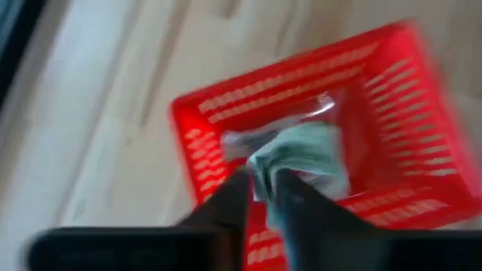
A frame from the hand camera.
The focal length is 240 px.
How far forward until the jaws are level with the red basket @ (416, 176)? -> 50 mm
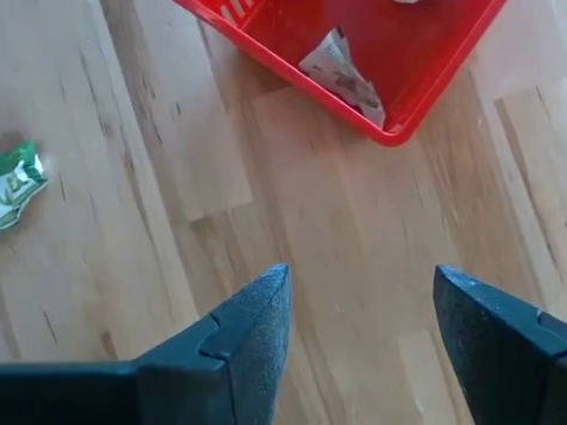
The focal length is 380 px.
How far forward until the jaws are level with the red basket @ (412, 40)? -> 118 mm
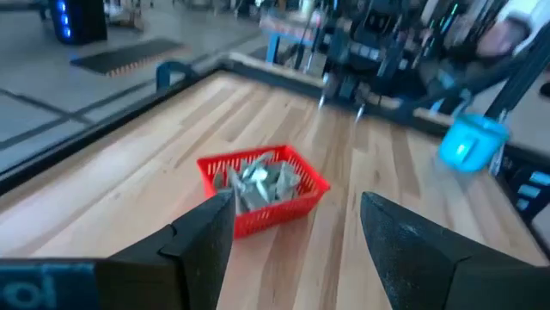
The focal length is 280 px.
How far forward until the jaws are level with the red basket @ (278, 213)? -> 212 mm
